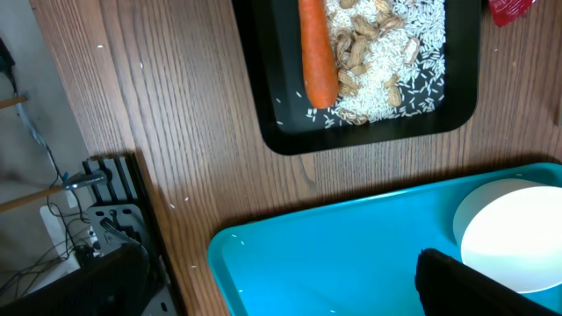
range to the black tray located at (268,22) from gripper tips (metres)	0.235
range to the red snack wrapper from gripper tips (metres)	0.260
